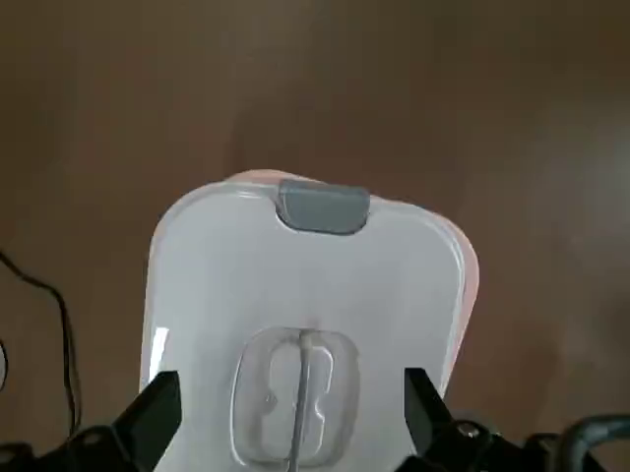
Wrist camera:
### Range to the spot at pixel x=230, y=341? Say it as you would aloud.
twenty-nine centimetres

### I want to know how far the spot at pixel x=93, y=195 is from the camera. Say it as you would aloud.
forty-one centimetres

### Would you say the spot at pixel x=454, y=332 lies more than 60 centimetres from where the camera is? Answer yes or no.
no

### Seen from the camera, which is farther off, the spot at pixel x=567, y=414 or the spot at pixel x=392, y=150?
the spot at pixel x=567, y=414

